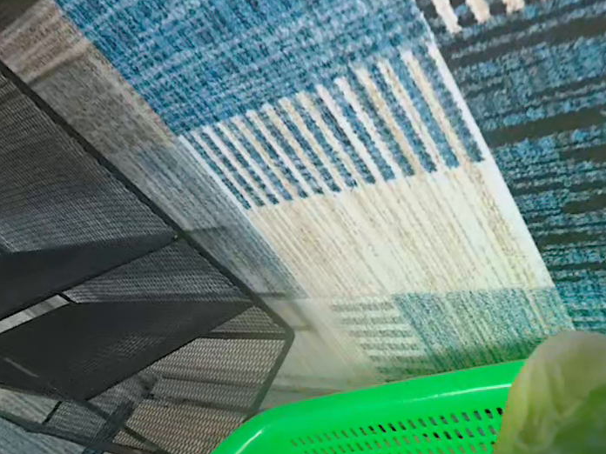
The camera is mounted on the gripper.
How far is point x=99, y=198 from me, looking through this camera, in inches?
That's 21.5 inches.
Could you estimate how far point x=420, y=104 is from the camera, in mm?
Point x=420, y=104 sits about 284 millimetres away.
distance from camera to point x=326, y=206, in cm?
Close to 38.5 centimetres.
